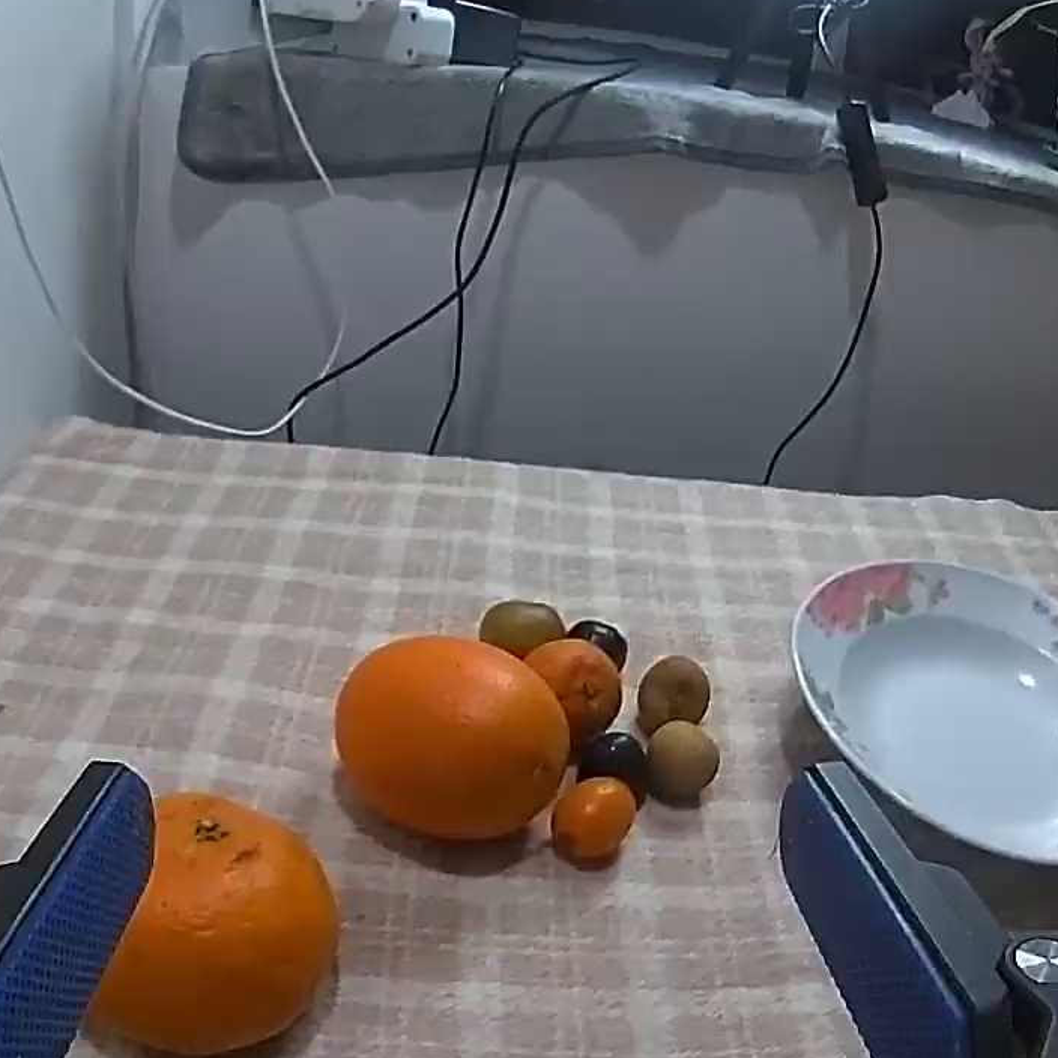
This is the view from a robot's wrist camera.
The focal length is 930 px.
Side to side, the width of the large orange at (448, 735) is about 3 in.
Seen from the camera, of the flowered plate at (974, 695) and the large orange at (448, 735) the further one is the flowered plate.
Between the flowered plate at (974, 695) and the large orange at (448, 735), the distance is 9 in.
